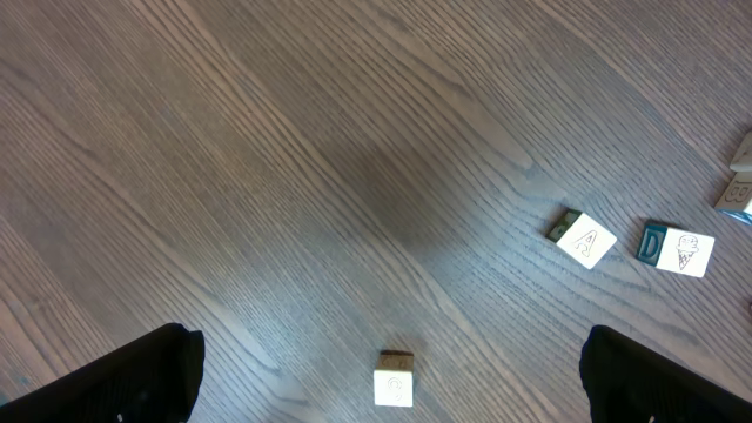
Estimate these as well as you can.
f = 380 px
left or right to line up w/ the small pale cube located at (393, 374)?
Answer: right
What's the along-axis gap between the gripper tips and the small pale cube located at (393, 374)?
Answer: ~14.5 centimeters
